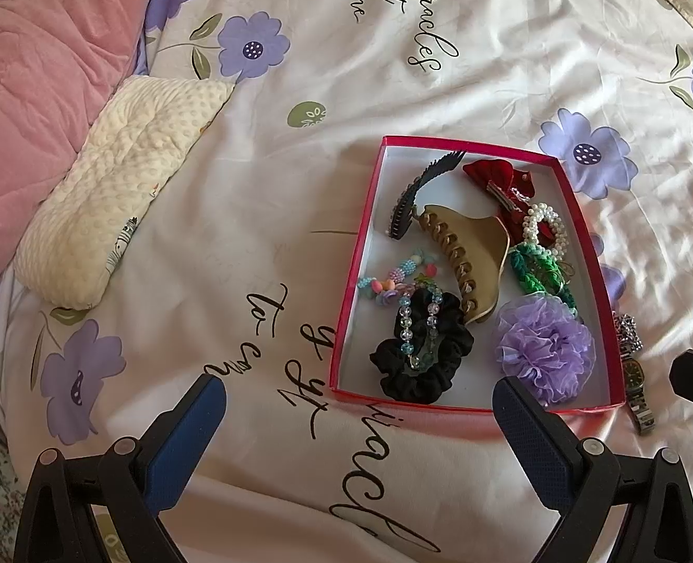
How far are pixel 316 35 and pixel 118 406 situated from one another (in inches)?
21.90

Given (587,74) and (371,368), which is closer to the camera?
(371,368)

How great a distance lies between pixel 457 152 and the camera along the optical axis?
308 millimetres

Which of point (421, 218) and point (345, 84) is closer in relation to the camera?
point (421, 218)

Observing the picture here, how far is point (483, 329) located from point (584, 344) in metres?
0.080

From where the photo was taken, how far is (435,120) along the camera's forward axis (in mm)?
367

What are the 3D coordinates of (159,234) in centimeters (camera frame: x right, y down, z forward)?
(-22.4, -5.6, 33.7)

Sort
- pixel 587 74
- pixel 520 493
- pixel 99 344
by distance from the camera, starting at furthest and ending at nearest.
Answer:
pixel 587 74
pixel 99 344
pixel 520 493

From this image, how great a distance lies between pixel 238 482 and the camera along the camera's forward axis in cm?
16.9

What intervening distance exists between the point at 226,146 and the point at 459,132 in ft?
1.025

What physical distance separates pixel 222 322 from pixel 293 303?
0.066 m

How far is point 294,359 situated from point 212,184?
0.842ft

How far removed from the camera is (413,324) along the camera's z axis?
8.73 inches

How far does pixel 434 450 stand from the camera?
15.7 cm

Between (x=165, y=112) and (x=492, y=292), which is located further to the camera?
(x=165, y=112)

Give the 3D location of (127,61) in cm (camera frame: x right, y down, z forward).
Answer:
(-43.0, -42.6, 40.2)

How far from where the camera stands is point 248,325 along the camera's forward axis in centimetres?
25.7

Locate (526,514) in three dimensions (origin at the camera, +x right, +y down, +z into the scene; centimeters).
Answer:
(10.1, 13.2, 12.5)

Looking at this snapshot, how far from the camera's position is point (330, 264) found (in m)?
0.283

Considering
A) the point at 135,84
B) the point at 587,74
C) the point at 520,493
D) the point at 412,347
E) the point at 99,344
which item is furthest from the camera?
the point at 135,84

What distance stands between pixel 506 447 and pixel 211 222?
1.125ft

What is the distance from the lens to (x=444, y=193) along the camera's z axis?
31.3cm

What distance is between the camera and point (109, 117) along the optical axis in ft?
1.312
